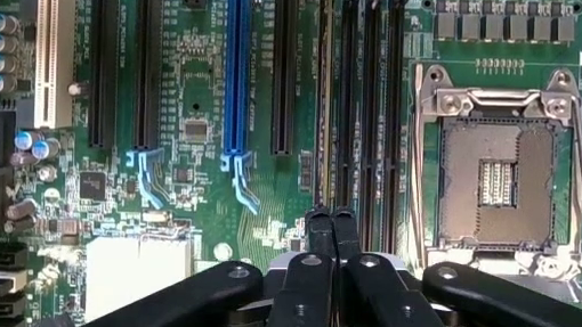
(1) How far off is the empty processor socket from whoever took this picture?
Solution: approx. 20 cm
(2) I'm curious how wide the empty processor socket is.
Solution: approx. 5 cm
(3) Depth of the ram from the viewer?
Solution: approx. 20 cm
